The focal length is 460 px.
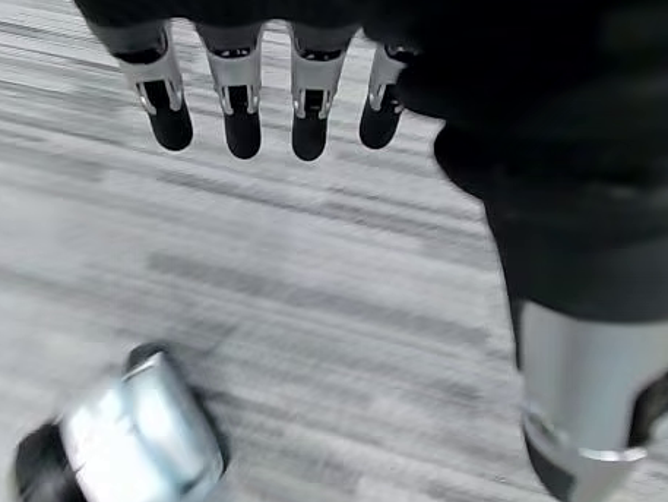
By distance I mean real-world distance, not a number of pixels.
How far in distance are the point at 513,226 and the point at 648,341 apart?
0.03 meters

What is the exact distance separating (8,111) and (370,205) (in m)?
0.58

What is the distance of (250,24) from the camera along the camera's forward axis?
8.3 cm

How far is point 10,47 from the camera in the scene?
28.18 inches

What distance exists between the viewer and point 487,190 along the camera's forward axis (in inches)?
2.51

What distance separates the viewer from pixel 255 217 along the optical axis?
2.144ft

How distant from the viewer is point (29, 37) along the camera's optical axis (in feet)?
2.36

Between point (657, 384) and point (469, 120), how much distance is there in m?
0.05

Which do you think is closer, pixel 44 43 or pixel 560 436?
pixel 560 436

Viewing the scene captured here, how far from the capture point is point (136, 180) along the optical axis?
66.6cm

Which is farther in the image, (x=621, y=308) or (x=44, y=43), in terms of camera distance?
(x=44, y=43)

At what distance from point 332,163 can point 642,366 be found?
24.51 inches

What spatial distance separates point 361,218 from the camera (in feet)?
2.15

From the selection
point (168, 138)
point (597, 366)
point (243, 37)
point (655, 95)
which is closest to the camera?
point (655, 95)

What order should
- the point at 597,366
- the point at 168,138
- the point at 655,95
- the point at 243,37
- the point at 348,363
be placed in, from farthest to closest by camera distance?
the point at 348,363, the point at 168,138, the point at 243,37, the point at 597,366, the point at 655,95

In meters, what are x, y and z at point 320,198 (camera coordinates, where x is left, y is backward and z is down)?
(0.020, -0.661, -0.077)

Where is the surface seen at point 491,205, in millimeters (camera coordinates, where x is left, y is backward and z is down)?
(-22, -66, -6)

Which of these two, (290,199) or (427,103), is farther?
(290,199)

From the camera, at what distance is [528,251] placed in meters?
0.07

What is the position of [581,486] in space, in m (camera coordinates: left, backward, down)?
(-0.048, -0.093, 0.046)

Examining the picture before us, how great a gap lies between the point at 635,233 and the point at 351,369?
1.882ft

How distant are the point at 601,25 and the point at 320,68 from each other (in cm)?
11.4

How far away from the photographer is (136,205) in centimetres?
65.8
